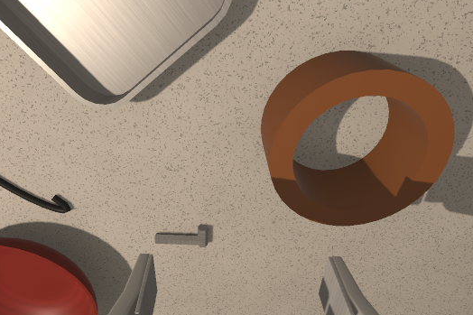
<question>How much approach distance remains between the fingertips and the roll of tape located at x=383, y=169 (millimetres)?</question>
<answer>around 95 mm</answer>
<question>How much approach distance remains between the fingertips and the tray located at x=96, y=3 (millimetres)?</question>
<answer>around 117 mm</answer>
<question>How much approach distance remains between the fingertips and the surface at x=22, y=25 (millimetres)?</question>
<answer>around 114 mm</answer>
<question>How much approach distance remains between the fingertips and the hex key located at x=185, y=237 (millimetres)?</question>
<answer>around 113 mm</answer>
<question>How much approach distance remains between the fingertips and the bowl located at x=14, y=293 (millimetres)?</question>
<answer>around 116 mm</answer>
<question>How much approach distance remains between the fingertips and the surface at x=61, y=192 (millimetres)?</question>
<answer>around 120 mm</answer>
